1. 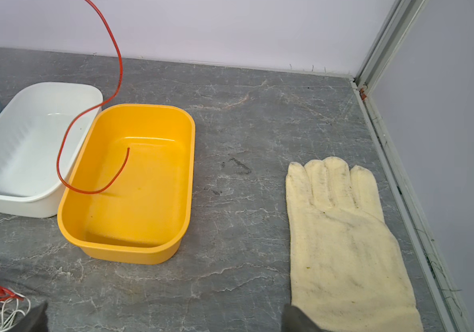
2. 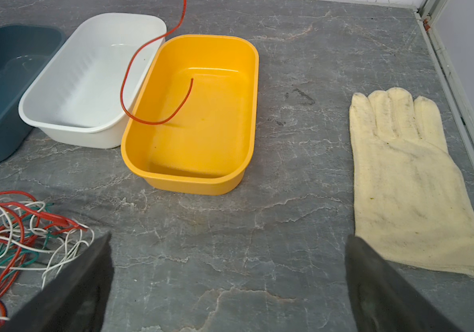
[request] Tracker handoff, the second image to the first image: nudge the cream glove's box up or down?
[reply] Down.
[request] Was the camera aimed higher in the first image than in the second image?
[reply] Yes.
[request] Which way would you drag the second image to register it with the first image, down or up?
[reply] Down.
